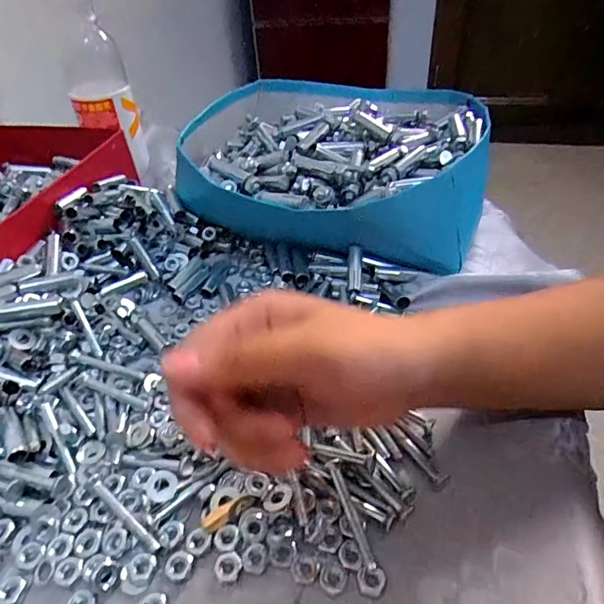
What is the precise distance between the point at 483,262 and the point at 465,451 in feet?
0.667

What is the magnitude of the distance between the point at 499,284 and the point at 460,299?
0.034m

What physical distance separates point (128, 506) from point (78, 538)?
2.7cm

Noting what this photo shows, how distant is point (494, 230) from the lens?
44.9 centimetres

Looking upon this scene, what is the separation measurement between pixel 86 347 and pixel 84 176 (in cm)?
20.0

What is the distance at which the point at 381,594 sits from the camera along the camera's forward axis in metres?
0.217

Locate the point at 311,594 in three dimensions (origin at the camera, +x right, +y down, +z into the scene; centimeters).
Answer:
(0.4, 13.9, 21.9)

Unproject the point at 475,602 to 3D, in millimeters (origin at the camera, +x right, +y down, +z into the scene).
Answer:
(82, 141, 217)

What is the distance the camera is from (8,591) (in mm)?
225

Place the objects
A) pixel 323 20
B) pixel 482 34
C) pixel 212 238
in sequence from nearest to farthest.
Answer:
pixel 212 238, pixel 482 34, pixel 323 20

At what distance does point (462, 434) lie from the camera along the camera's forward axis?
279 millimetres

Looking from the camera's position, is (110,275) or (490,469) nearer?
(490,469)

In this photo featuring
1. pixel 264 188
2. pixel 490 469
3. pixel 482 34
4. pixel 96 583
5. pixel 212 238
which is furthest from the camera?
pixel 482 34

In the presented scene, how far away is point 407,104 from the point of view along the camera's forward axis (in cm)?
53.6

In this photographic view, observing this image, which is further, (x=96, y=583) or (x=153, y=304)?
(x=153, y=304)

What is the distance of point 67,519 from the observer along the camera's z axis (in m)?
0.247

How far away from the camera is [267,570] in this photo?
227mm

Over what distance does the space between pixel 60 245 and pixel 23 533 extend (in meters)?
0.217

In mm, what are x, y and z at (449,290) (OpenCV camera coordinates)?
(118, -9, 367)

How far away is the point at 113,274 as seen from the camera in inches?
15.10

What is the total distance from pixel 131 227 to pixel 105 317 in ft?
0.316

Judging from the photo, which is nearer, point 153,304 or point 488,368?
point 488,368

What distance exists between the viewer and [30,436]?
0.904 feet
